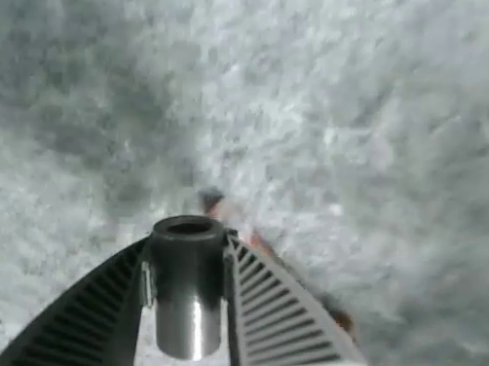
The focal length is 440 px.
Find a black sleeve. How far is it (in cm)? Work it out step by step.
Location: (187, 294)
Edges: (181, 359), (184, 215)
Size in pixels = sqrt((184 - 181)^2 + (359 - 215)^2) = 144 px
Physical size: about 3.8 cm
Depth = focal length * physical size / size in pixels = 440 * 3.8 / 144 = 11.6 cm
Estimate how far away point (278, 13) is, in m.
0.13
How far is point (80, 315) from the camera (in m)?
0.09
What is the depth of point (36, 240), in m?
0.15
